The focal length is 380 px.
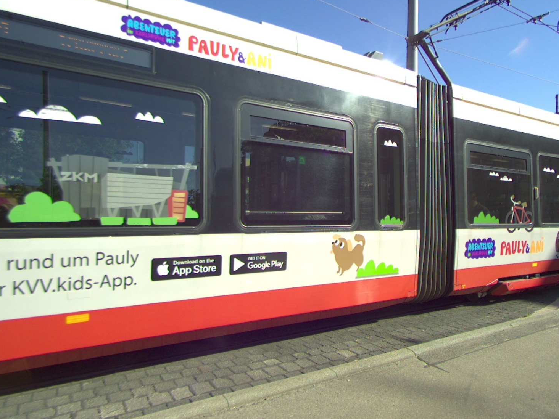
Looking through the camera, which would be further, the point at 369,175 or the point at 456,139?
the point at 456,139

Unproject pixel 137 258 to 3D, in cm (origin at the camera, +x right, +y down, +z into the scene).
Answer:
(-115, 39, 313)

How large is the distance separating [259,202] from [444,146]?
316 cm

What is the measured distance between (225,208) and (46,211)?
1387 mm

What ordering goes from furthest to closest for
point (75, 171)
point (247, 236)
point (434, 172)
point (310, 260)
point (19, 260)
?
1. point (434, 172)
2. point (310, 260)
3. point (247, 236)
4. point (75, 171)
5. point (19, 260)

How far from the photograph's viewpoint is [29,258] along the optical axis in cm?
279

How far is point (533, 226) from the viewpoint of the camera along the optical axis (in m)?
6.29

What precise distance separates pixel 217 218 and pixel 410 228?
2627 mm

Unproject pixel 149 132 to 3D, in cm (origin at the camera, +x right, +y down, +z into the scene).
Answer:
(-188, -108, 554)

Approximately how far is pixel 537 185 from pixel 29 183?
7.27 metres

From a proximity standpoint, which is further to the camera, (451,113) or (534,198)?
(534,198)

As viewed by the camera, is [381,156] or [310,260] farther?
[381,156]

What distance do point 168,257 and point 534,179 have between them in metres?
6.22

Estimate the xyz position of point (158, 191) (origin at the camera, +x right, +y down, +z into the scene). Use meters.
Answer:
(-1.03, -0.15, 3.26)

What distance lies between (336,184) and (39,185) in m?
5.08

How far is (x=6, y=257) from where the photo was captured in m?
2.74

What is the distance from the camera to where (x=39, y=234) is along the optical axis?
286 cm

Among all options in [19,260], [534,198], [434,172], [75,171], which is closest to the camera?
[19,260]

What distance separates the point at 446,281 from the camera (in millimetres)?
5402

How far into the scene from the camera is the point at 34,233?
284 centimetres

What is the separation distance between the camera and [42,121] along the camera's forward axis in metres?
4.84

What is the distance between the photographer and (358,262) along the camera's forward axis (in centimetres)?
434

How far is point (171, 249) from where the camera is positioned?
10.8 ft
